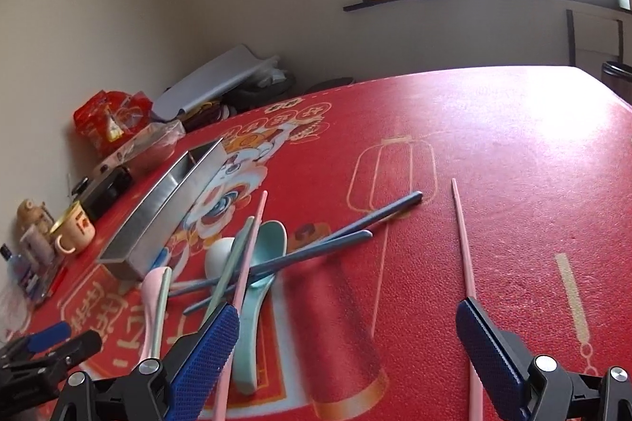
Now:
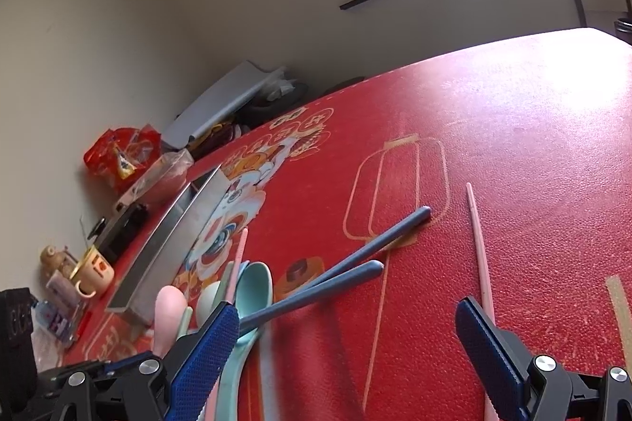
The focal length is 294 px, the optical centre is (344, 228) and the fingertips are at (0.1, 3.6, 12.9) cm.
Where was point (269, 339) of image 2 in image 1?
[281, 286]
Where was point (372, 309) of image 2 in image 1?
[375, 262]
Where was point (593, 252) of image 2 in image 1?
[546, 236]
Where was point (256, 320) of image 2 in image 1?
[273, 266]
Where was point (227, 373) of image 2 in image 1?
[247, 309]
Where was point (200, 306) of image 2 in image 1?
[210, 257]
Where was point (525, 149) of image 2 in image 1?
[500, 159]
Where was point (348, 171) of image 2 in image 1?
[346, 158]
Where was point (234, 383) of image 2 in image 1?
[254, 318]
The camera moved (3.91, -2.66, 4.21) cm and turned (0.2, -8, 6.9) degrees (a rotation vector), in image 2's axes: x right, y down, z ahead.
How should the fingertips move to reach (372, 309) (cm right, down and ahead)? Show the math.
In image 1: (375, 262)
Lens distortion: small
Corrected for the turn = (375, 262) rotated by (-0.2, 8, -6.9) degrees = (421, 257)
Disparity in y = 257 - 309 = -52 px
Pixels from centre = 257 - 228 = 29 px
Depth = (focal length × move down - pixels from centre × move ahead) / disparity = (294 × (-2.66) - 29 × 4.21) / (-52) = (-782.04 - 122.09) / (-52) = -904.13 / (-52) = 17.4 cm
Right of the camera ≈ 1.8 cm
Down from the camera ≈ 5.0 cm
From the fingertips = (right, down, depth) - fingertips = (1.8, 5.0, 17.4) - (0.1, 3.6, 12.9) = (1.7, 1.4, 4.5) cm
Between the fingers? no
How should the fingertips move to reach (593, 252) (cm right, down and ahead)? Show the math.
In image 1: (546, 236)
Lens distortion: too large to triangulate
Depth by eye ≈ 11.7 cm
Right of the camera ≈ 13.7 cm
Down from the camera ≈ 1.3 cm
From the fingertips = (right, down, depth) - fingertips = (13.7, 1.3, 11.7) - (0.1, 3.6, 12.9) = (13.6, -2.3, -1.2) cm
Between the fingers? no
